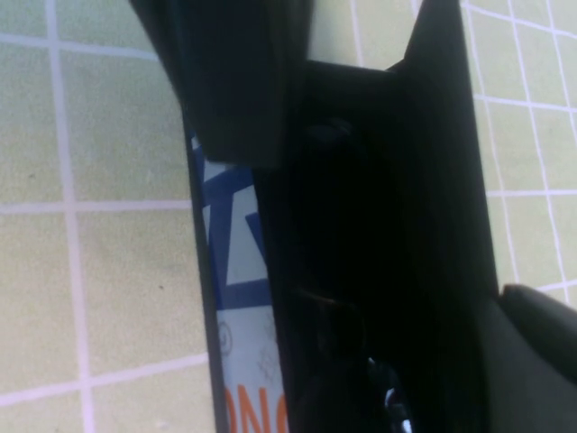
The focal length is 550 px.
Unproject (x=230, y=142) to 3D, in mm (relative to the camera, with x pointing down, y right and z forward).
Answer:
(-19, -13, 124)

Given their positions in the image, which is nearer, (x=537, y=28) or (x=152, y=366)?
(x=152, y=366)

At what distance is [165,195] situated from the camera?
0.169m

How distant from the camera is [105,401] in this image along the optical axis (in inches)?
5.88

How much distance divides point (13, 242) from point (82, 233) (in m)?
0.017

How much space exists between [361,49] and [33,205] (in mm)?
149

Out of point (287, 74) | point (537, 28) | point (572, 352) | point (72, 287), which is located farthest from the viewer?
point (537, 28)

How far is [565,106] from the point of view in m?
0.324

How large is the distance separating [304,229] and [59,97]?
0.270ft

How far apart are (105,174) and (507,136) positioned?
8.03 inches

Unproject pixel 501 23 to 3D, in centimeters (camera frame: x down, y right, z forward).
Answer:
(-11.1, 11.6, 29.9)

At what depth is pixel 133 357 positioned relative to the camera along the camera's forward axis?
0.510 ft

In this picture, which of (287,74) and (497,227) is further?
(497,227)

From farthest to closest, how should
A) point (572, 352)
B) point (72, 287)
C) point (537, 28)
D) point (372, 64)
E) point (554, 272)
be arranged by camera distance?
1. point (537, 28)
2. point (554, 272)
3. point (372, 64)
4. point (72, 287)
5. point (572, 352)

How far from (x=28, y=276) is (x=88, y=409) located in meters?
0.039

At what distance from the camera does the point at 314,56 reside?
0.718 feet

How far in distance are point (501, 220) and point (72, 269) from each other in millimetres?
196

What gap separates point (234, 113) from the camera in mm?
119

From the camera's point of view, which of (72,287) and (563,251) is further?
(563,251)

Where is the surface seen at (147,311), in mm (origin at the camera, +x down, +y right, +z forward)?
(24, -41, 160)

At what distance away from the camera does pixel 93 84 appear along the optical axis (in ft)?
0.533

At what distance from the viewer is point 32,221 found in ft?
0.481

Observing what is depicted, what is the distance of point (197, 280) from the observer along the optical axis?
0.558 feet
